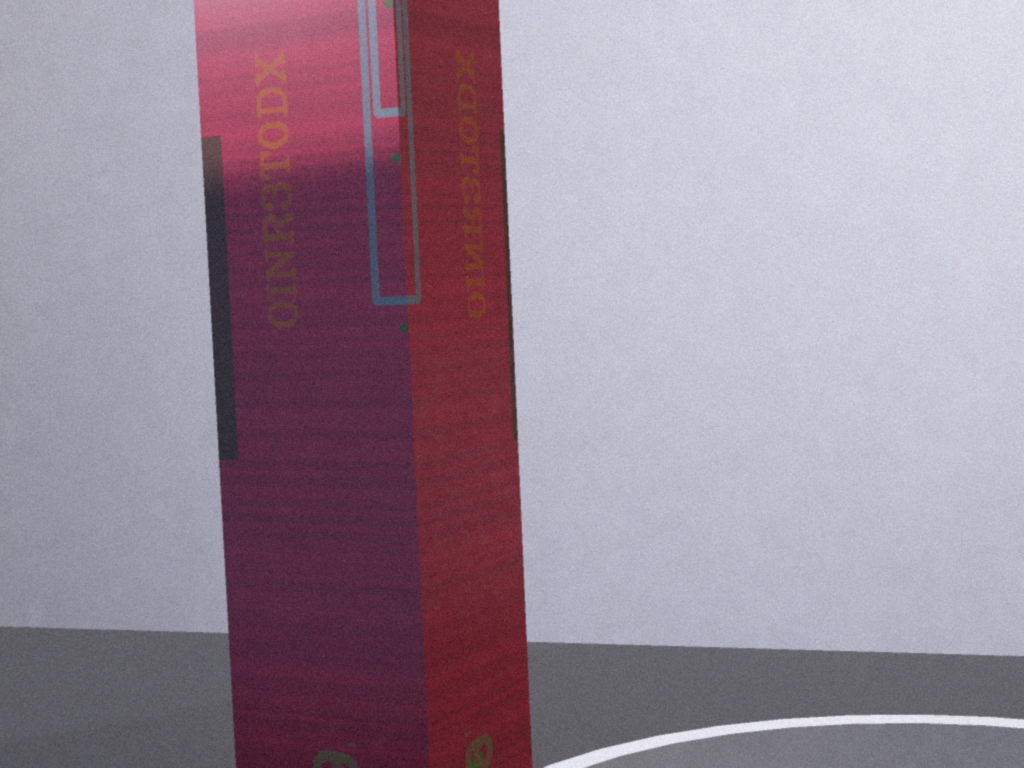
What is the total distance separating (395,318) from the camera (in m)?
0.305

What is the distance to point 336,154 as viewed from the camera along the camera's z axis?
0.309m

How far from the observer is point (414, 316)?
1.004 feet

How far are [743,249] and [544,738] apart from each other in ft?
7.322

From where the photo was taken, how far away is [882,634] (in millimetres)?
2595

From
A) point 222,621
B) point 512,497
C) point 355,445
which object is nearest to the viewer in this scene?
point 355,445

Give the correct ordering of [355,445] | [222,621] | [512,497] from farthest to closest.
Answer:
[222,621] > [512,497] > [355,445]

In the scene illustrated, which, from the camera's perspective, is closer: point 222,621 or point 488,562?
point 488,562

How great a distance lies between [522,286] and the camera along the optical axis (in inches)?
110.11

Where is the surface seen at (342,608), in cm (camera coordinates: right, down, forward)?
(-3.2, 4.2, 31.6)

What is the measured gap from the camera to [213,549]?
10.128ft

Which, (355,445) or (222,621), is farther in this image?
(222,621)

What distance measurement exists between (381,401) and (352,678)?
5.3cm

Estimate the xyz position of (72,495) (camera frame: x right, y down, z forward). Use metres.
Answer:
(-0.831, 0.211, 3.209)

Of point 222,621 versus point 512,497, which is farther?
point 222,621

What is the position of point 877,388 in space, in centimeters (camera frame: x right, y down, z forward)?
(55.4, 0.7, 257.0)

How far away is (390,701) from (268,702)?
0.028m

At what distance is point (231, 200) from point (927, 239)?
2.309 metres

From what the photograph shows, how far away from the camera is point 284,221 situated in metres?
0.315

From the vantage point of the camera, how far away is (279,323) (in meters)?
0.318

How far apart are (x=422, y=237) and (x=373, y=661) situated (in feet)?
0.258

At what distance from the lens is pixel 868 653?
1.765 feet

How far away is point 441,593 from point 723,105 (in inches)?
94.21
